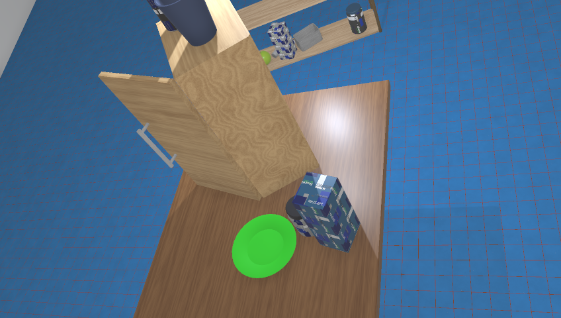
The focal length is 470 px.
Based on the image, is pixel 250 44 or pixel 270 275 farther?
pixel 270 275

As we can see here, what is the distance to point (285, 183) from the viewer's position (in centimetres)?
121.5

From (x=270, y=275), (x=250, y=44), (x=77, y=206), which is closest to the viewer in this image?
(x=250, y=44)

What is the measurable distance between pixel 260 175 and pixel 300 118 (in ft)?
0.856

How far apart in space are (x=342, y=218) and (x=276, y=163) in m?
0.246

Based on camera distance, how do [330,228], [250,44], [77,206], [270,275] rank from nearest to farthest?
1. [250,44]
2. [330,228]
3. [270,275]
4. [77,206]

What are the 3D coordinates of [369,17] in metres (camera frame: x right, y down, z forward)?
(0.465, -0.738, 2.454)

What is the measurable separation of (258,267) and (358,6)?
163.0 cm

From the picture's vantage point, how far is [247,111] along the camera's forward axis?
3.328 ft

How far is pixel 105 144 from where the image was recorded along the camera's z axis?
8.762 feet

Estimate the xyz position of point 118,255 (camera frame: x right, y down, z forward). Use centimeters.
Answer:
(-73.5, 43.8, 213.4)

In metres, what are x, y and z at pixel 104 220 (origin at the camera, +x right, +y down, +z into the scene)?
(-0.862, 0.300, 2.305)

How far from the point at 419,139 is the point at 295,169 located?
0.886m

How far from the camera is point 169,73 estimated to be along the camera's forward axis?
112.56 inches

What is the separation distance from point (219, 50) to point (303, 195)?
327 mm

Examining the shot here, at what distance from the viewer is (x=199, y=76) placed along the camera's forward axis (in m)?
0.916

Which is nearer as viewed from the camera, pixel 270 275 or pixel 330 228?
pixel 330 228

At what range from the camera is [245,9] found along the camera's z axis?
7.908 ft

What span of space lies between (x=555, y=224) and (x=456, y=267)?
341 millimetres

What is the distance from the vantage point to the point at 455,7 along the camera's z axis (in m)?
2.271

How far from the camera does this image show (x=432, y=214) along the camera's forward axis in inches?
66.47

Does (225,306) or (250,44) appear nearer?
(250,44)

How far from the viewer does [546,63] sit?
1.887 m
